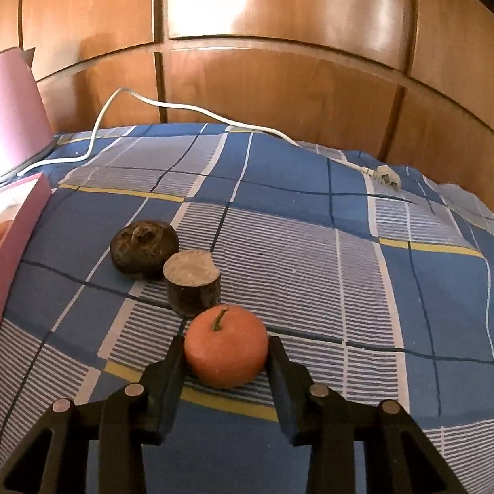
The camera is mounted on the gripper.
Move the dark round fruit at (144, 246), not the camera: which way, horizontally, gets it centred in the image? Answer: right
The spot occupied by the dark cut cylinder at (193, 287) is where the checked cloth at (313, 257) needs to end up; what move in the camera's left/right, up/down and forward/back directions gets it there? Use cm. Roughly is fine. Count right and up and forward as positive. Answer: (-8, -2, -5)
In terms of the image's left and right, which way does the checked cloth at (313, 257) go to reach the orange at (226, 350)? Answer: left
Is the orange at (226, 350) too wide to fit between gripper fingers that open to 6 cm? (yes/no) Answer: No
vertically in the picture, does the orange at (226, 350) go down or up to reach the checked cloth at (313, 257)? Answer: up
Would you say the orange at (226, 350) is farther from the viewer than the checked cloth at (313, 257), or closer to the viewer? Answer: closer
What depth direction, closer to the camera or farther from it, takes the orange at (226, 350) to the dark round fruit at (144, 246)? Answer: farther
